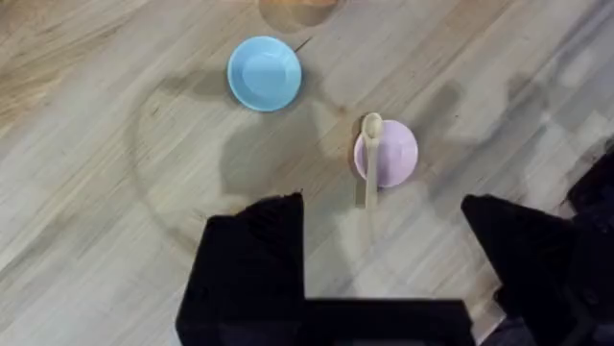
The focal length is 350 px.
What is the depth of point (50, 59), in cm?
35.2
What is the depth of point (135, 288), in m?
0.392
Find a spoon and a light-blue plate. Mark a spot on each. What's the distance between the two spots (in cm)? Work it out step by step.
Spoon: at (371, 121), depth ≈ 40.3 cm
Light-blue plate: at (265, 73), depth ≈ 38.5 cm
Offset across the image ≈ 13.1 cm
Depth offset = 40.3 − 38.5 = 1.8 cm
Total distance = √(offset across the image² + depth offset²) = √(13.1² + 1.8²) = 13.2 cm
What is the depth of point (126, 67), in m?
0.365
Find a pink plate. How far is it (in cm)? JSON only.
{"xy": [397, 154], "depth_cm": 42.1}
